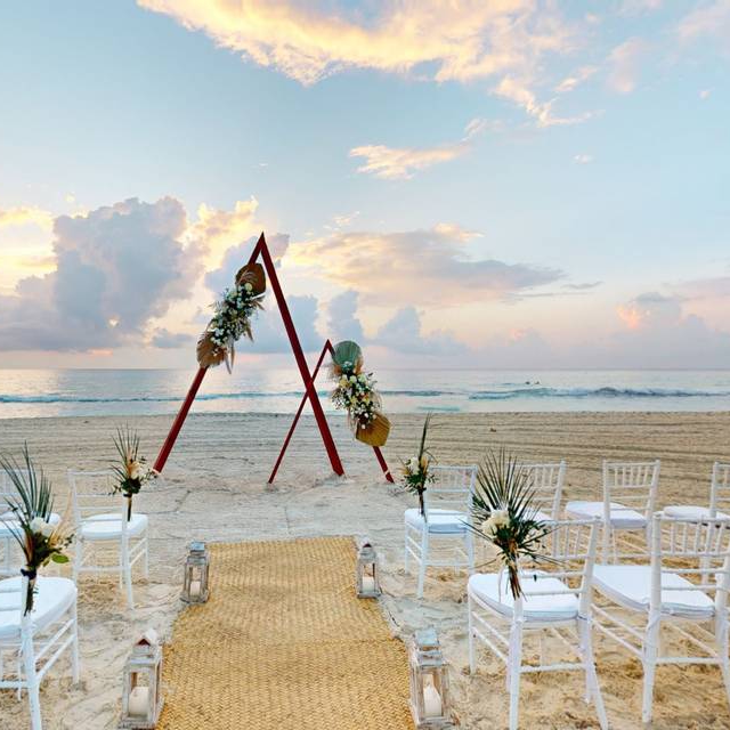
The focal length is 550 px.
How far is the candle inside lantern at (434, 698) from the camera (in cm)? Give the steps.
Edges: (430, 680), (435, 719)
True span ≈ 20.5 cm
Span in pixels = sqrt((435 - 430)^2 + (719 - 680)^2) = 39 px
Depth = focal length * true span / span in pixels = 550 * 20.5 / 39 = 289.1 cm
